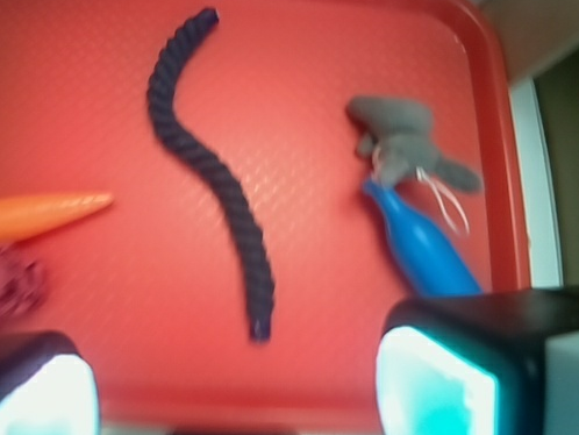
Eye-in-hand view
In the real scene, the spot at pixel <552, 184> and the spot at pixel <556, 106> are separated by 0.057 metres, point to point.
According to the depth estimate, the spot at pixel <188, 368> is 0.218 metres from the camera.
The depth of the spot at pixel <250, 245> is 0.226 metres.
